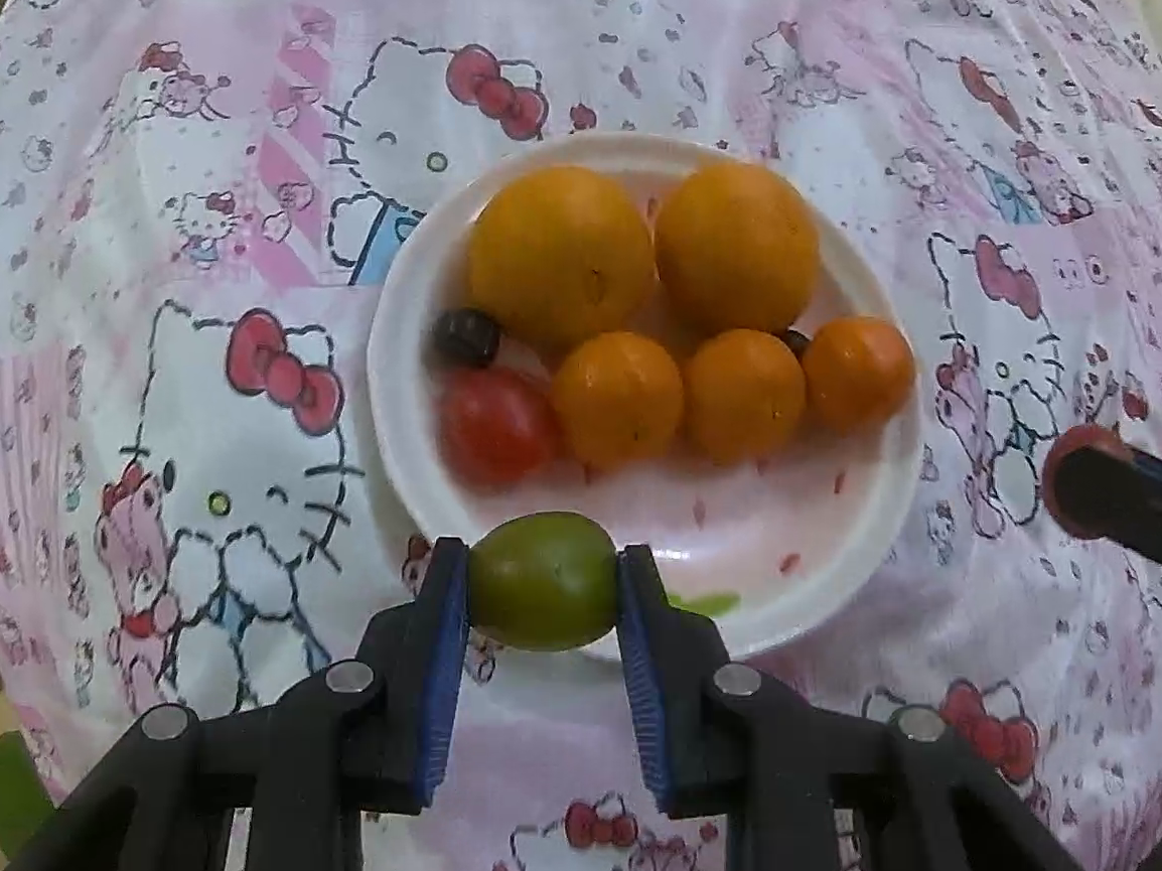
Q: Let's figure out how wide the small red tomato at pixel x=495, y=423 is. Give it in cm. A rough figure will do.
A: Something like 4 cm.
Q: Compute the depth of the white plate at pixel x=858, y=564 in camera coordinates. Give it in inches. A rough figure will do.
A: Close to 7 in.
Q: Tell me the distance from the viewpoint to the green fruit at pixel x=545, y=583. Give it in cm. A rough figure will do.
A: Roughly 11 cm from the viewpoint.
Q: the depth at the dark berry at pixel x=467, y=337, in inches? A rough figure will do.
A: About 8 in from the camera.
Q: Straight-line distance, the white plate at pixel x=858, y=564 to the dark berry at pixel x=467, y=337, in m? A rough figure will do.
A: Roughly 0.15 m.
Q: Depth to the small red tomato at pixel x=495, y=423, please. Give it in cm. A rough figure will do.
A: It's roughly 19 cm from the lens.
